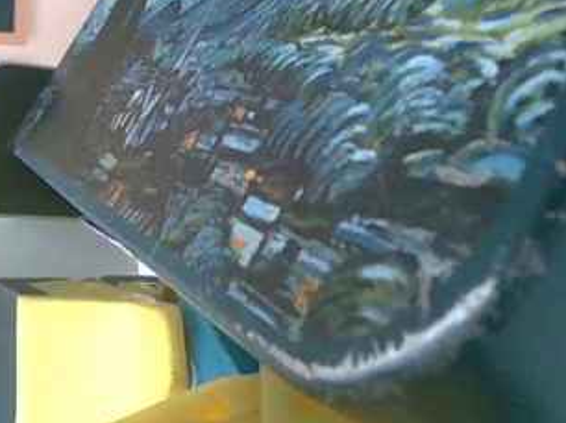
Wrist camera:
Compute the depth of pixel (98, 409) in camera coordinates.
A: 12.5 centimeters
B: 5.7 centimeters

A

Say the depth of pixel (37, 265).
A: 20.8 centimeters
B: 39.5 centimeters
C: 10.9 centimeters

A

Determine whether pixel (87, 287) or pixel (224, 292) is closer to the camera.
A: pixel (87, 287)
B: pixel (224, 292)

B

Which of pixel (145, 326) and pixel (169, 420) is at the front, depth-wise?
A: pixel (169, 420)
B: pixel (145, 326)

A

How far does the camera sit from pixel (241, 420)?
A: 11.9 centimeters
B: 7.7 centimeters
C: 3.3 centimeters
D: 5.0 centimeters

B

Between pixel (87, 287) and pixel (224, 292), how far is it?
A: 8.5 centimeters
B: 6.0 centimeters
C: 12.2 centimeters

A

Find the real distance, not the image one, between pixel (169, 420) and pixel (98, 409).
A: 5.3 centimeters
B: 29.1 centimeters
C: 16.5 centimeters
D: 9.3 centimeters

A

